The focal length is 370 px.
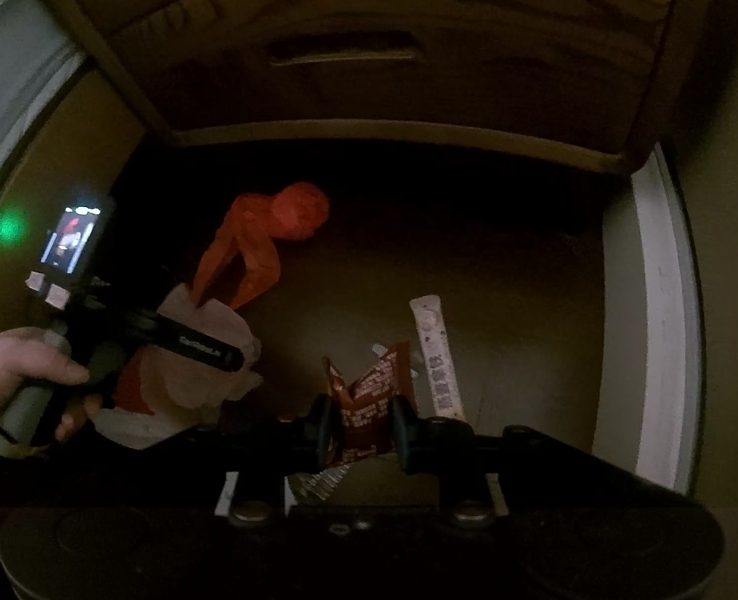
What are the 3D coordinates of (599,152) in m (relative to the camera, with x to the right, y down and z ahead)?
(0.204, -0.135, 0.262)

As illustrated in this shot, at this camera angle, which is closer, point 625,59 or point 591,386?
point 625,59

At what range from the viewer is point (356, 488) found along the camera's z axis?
0.318 meters

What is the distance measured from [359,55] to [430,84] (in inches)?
2.43

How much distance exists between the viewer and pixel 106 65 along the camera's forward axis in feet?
0.844

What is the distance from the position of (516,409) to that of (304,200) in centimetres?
32.1

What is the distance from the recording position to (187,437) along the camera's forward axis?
84 mm

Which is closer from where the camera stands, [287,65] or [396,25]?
[396,25]

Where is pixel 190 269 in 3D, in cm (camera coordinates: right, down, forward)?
(-23.8, -4.2, 45.0)

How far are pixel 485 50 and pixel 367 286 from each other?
263mm

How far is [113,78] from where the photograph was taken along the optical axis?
0.275 m

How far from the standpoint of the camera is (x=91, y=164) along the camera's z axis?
11.52 inches

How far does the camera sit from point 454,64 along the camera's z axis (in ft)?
0.775

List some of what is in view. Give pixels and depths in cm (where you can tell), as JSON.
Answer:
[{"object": "orange bag", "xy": [267, 243], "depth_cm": 42.1}, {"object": "white baseboard", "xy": [664, 327], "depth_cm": 22.6}, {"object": "napkin", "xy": [193, 377]}, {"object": "dark red snack wrapper", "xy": [371, 402], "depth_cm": 13.2}, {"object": "white stick sachet", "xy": [438, 357], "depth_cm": 34.8}]

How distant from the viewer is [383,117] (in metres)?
0.308

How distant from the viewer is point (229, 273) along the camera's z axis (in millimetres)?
431

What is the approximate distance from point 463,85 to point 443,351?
0.795 ft

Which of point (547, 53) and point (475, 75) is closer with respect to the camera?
point (547, 53)
